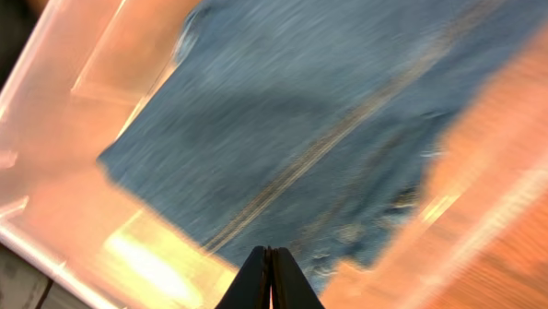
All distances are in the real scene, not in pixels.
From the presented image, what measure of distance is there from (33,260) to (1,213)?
6.8cm

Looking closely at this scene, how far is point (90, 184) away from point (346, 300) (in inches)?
11.85

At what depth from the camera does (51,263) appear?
12.96 inches

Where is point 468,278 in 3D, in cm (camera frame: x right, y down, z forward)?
(18.7, 11.9, 28.8)

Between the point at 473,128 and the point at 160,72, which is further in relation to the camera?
the point at 160,72

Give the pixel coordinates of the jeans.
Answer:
[328,109]

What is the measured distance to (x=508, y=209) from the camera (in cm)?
27.3

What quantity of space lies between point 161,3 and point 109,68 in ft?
0.28

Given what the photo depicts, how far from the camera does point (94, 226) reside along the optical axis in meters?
0.33

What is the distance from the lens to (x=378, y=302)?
30.4 cm

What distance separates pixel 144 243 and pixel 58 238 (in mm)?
105

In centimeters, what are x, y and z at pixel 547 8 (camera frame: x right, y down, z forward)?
(19.9, -10.6, 21.9)

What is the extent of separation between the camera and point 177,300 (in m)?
0.34

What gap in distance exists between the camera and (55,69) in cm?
30.5

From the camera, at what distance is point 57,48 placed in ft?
0.98

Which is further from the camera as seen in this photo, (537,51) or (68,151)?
(68,151)

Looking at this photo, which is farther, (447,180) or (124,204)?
(124,204)

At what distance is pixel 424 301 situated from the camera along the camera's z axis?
29.8 centimetres
